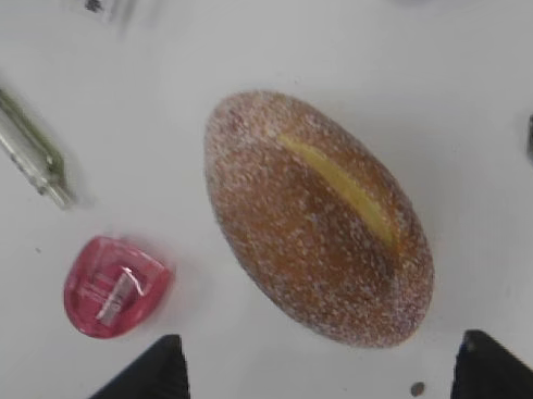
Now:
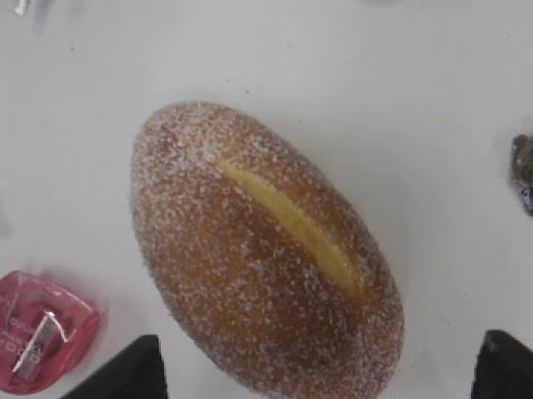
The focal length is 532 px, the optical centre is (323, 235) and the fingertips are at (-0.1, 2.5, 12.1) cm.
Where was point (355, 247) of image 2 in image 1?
[393, 203]
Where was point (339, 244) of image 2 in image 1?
[380, 200]
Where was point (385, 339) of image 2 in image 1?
[418, 284]
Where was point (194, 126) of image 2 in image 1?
[257, 109]
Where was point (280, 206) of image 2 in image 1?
[330, 170]
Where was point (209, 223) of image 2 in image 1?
[273, 185]
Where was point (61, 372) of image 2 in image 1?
[138, 320]
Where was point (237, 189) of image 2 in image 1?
[295, 158]
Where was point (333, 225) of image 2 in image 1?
[375, 185]
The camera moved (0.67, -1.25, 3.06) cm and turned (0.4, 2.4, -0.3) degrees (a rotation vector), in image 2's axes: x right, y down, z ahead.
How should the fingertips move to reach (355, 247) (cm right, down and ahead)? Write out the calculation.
In image 1: (393, 203)
Lens distortion: small
Without the rotation = (393, 203) rotated by (-0.4, -2.4, 0.3) degrees = (371, 207)
Disparity in y = 207 − 247 = -40 px
Pixels from centre = 207 − 235 = -28 px
Depth = (focal length × move down − pixels from centre × move ahead) ÷ disparity = (532 × (-1.25) − (-28) × 3.06) ÷ (-40) = (-665 − (-85.68)) ÷ (-40) = -579.32 ÷ (-40) = 14.5 cm
Right of the camera = (x − centre x) × depth ÷ focal length = (355 − 323) × 14.5 ÷ 532 = 0.9 cm
Down from the camera = (y − centre y) × depth ÷ focal length = (247 − 235) × 14.5 ÷ 532 = 0.3 cm
Offset = (right, down, depth) − fingertips = (0.9, 0.3, 14.5) − (-0.1, 2.5, 12.1) = (1.0, -2.2, 2.4) cm
Between the fingers? no
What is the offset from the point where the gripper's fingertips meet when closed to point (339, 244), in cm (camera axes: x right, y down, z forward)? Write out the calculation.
In image 1: (380, 200)
Lens distortion: small
Without the rotation = (380, 200) rotated by (-0.4, -2.4, 0.3) degrees = (358, 204)
Disparity in y = 204 − 244 = -40 px
Pixels from centre = 204 − 235 = -31 px
Depth = (focal length × move down − pixels from centre × move ahead) ÷ disparity = (532 × (-1.25) − (-31) × 3.06) ÷ (-40) = (-665 − (-94.86)) ÷ (-40) = -570.14 ÷ (-40) = 14.3 cm
Right of the camera = (x − centre x) × depth ÷ focal length = (339 − 323) × 14.3 ÷ 532 = 0.4 cm
Down from the camera = (y − centre y) × depth ÷ focal length = (244 − 235) × 14.3 ÷ 532 = 0.2 cm
Offset = (right, down, depth) − fingertips = (0.4, 0.2, 14.3) − (-0.1, 2.5, 12.1) = (0.5, -2.3, 2.2) cm
Between the fingers? no
